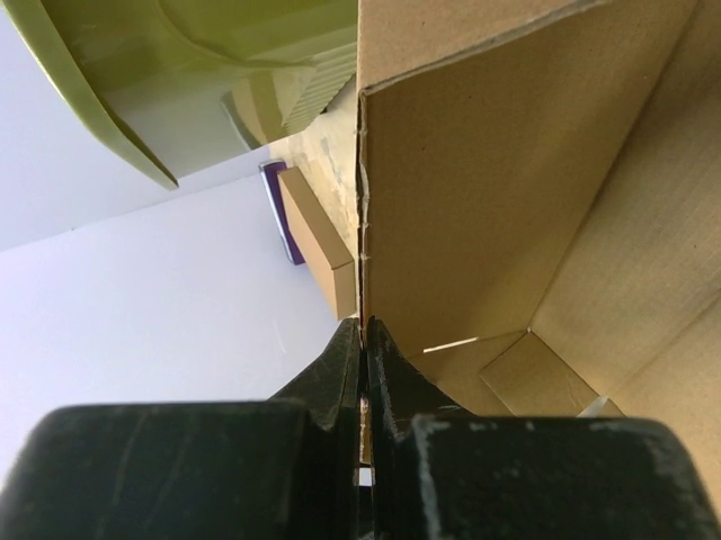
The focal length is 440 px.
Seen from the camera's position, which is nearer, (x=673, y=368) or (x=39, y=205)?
(x=673, y=368)

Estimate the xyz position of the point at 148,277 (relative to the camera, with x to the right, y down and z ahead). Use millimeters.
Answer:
(-404, 1, 805)

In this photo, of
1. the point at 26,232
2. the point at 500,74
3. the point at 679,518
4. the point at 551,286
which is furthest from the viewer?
the point at 26,232

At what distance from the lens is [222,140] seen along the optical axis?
0.294 metres

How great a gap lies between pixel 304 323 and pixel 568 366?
0.633m

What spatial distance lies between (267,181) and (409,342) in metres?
0.612

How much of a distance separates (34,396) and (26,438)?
0.064 meters

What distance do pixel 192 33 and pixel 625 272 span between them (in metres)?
0.181

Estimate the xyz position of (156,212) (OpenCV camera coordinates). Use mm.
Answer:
(-412, -125, 851)

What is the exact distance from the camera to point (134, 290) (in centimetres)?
79.4

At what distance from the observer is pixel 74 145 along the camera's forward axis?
65.5 centimetres

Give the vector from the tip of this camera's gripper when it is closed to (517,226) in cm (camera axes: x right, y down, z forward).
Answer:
(5.4, -3.6, 0.7)

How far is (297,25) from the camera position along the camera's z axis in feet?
0.592

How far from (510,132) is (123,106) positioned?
0.142 meters

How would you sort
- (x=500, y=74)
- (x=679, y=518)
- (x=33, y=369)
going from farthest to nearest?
1. (x=33, y=369)
2. (x=500, y=74)
3. (x=679, y=518)

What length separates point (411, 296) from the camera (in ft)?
0.544

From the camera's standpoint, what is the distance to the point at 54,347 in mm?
743

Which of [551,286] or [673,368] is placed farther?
[551,286]

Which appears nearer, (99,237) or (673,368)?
(673,368)

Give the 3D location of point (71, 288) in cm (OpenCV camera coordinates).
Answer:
(-53.1, 2.1, 78.1)

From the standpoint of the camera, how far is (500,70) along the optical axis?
0.098 meters

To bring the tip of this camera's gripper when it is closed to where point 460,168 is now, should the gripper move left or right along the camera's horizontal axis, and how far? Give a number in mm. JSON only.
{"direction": "right", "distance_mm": 26}

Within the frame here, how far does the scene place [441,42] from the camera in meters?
0.086

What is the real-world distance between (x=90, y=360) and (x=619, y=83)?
33.38 inches

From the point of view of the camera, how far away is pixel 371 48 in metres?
0.086

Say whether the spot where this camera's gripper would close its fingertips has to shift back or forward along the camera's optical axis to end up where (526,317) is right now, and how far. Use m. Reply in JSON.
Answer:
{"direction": "forward", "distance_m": 0.073}

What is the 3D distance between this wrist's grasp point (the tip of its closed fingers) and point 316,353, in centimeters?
66.2
